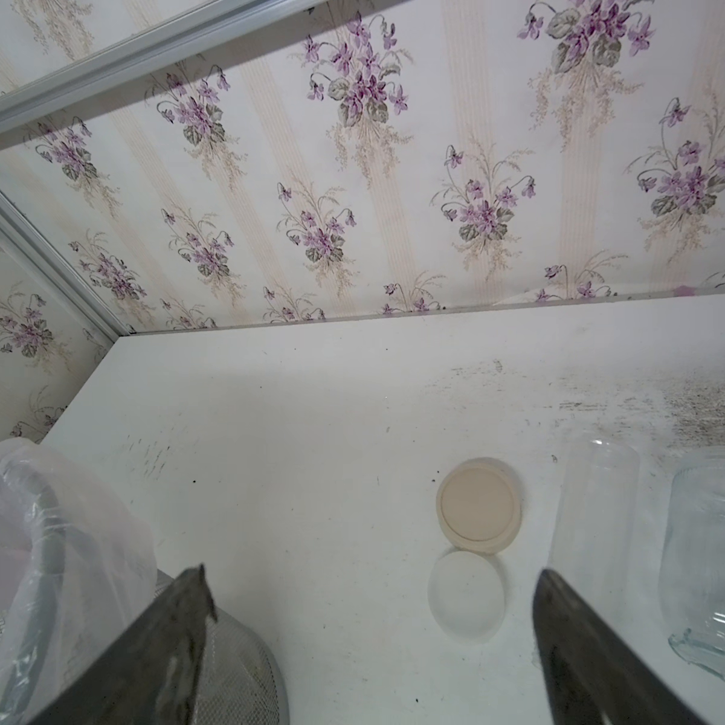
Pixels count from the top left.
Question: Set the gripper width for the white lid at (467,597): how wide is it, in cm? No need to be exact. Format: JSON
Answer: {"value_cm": 7}

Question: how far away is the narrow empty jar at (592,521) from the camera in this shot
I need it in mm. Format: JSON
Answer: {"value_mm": 370}

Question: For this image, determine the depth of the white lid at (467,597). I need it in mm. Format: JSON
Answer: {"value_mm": 362}

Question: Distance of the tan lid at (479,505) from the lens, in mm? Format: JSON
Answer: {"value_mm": 403}

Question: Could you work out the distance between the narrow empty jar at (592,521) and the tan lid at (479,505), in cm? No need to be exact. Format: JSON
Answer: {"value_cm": 10}

